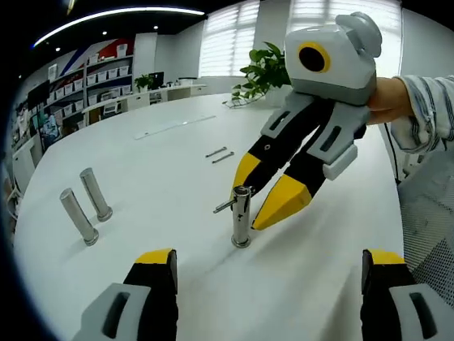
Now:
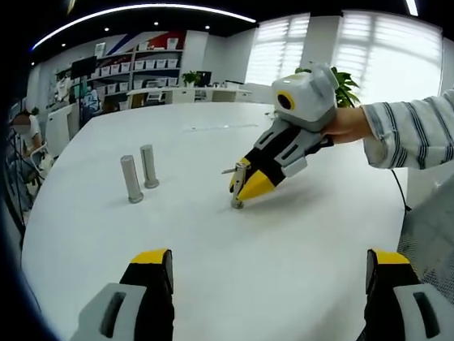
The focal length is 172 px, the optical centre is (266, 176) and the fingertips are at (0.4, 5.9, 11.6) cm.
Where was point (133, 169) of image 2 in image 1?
[76, 204]
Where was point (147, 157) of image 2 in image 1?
[90, 184]
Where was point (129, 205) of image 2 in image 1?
[84, 248]
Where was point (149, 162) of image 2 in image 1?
[94, 190]
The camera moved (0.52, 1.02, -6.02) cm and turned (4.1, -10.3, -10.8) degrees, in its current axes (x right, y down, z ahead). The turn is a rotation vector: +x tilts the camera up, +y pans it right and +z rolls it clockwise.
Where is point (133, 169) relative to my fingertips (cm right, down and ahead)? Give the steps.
In image 1: (76, 204)
Lens distortion: too large to triangulate
Depth ~ 17.5 cm
Right of the camera ~ -17.4 cm
Down from the camera ~ -1.0 cm
Offset = (right, down, depth) - fingertips = (-17.4, -1.0, 17.5) - (0.4, 5.9, 11.6) = (-17.8, -6.9, 5.9) cm
Is that point where the fingertips would close? no
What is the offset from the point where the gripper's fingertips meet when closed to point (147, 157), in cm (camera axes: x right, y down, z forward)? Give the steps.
In image 1: (90, 184)
Lens distortion: too large to triangulate
Depth ~ 20.2 cm
Right of the camera ~ -17.0 cm
Down from the camera ~ -2.8 cm
Offset = (right, down, depth) - fingertips = (-17.0, -2.8, 20.2) - (0.4, 5.9, 11.6) = (-17.4, -8.7, 8.6) cm
Is that point where the fingertips would close? no
